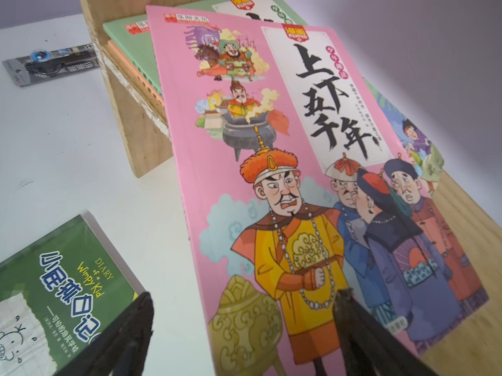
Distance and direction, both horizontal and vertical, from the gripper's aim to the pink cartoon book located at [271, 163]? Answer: Right: 16 mm, up: 43 mm
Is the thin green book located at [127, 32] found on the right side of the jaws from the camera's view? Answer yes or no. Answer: No
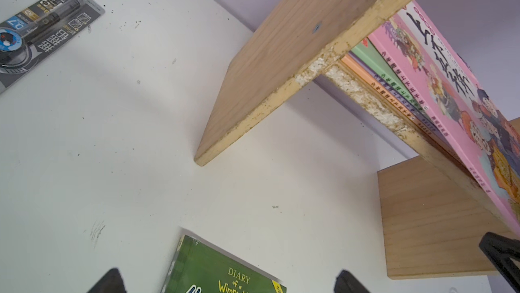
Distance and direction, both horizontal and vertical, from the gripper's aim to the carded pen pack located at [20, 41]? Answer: Left: 229 mm, up: 33 mm
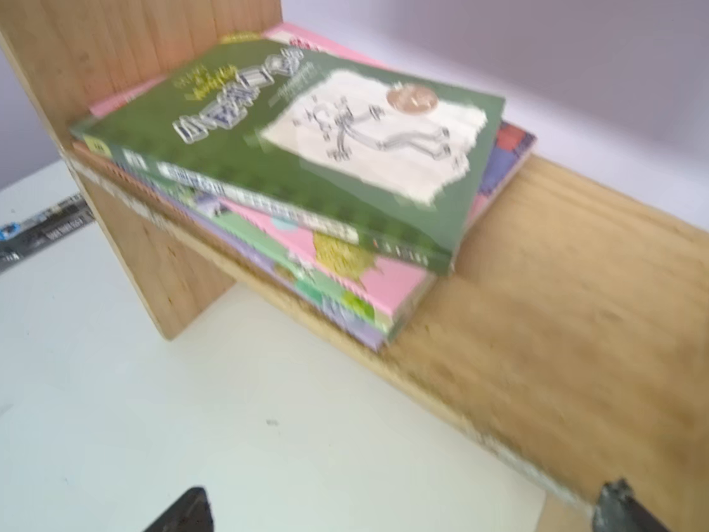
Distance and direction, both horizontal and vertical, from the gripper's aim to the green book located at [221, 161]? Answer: Left: 95 mm, up: 35 mm
